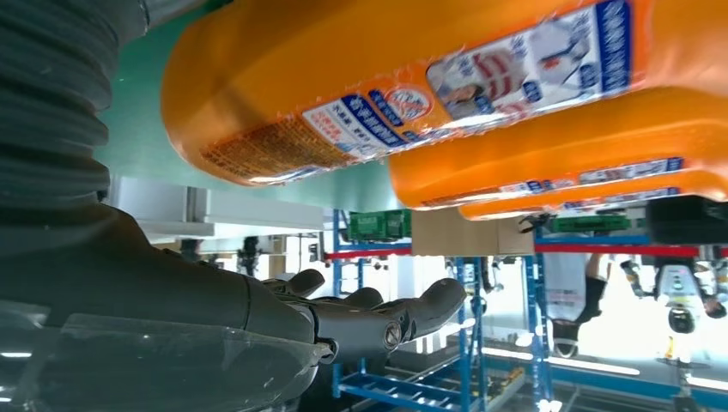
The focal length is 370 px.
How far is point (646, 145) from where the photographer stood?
19.6cm

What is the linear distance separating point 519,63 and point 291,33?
0.078 metres

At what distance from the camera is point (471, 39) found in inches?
4.32

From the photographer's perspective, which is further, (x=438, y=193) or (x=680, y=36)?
(x=438, y=193)

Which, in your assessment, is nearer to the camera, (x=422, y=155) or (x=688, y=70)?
(x=688, y=70)

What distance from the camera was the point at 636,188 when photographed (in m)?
0.287

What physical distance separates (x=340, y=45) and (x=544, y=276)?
298.2 centimetres

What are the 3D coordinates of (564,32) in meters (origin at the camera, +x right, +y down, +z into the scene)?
(0.057, -0.050, 0.103)

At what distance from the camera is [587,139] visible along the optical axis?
0.665 feet

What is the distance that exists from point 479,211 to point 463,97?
0.841 feet

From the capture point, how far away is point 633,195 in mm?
300

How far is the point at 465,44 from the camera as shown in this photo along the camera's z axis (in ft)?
0.365

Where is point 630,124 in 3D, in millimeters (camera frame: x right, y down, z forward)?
(139, -45, 190)

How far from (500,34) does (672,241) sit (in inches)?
34.11

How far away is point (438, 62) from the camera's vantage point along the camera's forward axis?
0.118 metres

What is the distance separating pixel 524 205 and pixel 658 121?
0.159m

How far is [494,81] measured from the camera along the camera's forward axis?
12.1 centimetres

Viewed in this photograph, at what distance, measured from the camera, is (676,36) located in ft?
0.350

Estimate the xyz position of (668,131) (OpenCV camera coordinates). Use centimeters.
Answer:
(15.6, -4.0, 18.7)
